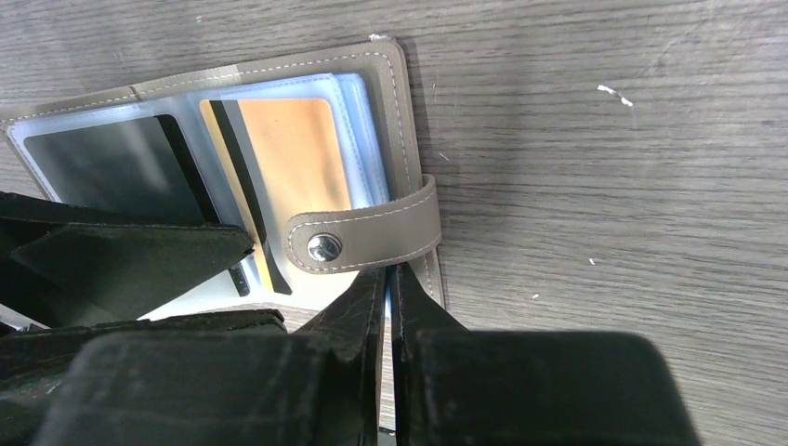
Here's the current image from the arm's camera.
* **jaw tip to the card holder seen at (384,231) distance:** 4 centimeters
